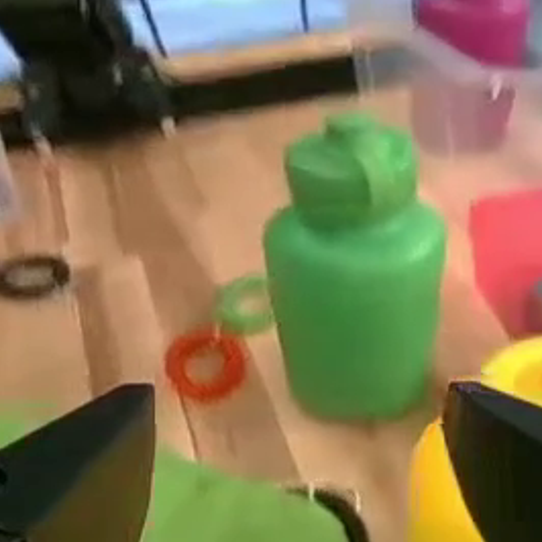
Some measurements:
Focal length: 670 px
I need the green bottle @ [357, 237] at the purple bottle @ [471, 15]. Do I move it left or right in the picture?
right
What is the depth of the purple bottle @ [471, 15] relative to the green bottle @ [357, 237], as seen from the camera: farther or closer?
farther
Based on the photo, is the green bottle @ [357, 237] narrow enough to grip with fingers that open to 4 centimetres? (yes/no)
no
Direction in the image for moving the purple bottle @ [471, 15] to the green bottle @ [357, 237]? Answer up or down.
down
